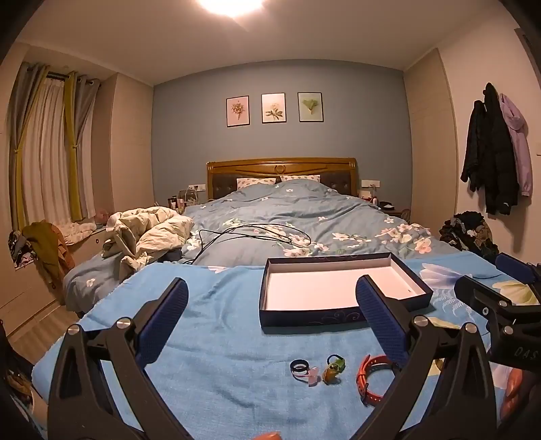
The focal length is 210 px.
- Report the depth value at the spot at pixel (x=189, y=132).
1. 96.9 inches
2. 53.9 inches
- 1.
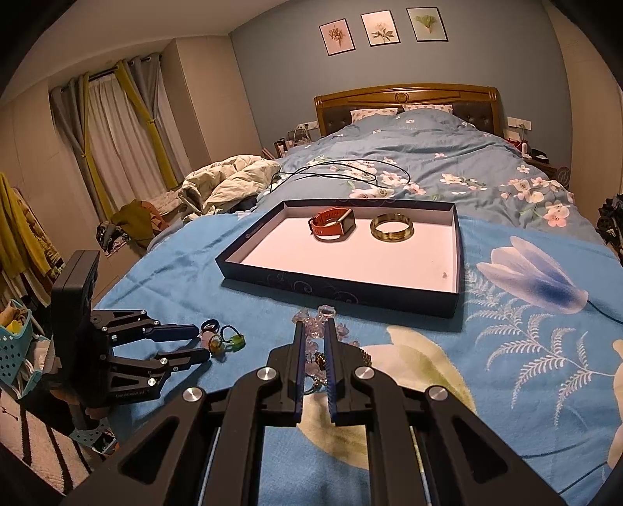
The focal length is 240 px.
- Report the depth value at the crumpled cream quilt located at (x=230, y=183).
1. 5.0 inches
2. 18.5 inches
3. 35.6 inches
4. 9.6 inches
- 3.
